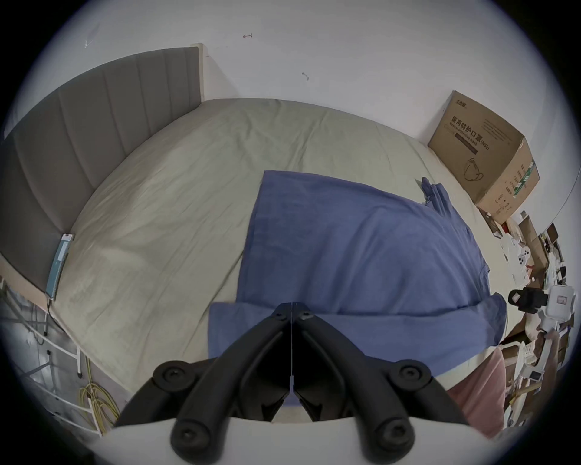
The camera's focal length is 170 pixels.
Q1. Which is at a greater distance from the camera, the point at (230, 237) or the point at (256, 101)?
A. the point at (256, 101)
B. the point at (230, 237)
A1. A

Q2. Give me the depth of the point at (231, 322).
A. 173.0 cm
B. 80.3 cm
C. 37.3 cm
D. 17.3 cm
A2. D

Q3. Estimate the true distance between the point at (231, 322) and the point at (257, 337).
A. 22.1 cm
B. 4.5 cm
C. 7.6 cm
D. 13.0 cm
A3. D

